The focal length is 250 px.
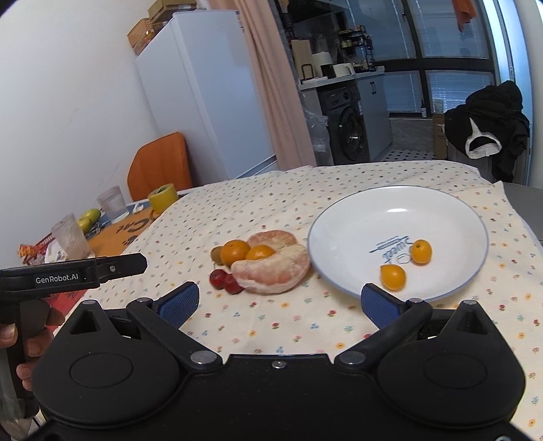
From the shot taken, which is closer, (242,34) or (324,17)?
(242,34)

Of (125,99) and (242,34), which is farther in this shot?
(125,99)

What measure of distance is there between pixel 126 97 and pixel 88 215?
819 millimetres

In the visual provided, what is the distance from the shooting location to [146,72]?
1055mm

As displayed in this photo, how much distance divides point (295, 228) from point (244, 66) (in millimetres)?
1054

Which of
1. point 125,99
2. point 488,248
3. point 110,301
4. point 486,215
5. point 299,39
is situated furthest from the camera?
point 299,39

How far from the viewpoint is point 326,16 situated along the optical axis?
80.56 inches

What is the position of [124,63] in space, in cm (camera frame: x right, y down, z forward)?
(-89.7, -93.3, 103.6)

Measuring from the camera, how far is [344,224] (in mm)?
319

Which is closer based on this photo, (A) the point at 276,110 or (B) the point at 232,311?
(B) the point at 232,311

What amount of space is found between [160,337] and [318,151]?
1607mm

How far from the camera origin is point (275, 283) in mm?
266

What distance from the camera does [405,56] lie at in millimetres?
1946

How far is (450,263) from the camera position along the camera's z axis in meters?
0.22

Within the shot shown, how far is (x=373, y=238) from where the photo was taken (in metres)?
0.30

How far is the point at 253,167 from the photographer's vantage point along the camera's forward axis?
1227 mm

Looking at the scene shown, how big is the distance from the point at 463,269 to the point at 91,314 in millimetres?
280

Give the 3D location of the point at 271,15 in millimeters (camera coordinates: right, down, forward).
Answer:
(-41, -1108, 1002)

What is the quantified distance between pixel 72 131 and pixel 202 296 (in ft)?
4.30

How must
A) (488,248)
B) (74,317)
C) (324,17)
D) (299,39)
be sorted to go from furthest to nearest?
(324,17) > (299,39) > (488,248) > (74,317)

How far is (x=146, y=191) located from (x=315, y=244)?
1266 mm

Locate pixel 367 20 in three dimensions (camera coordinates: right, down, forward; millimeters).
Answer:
(958, -2222, 1962)

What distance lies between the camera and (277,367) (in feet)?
0.18
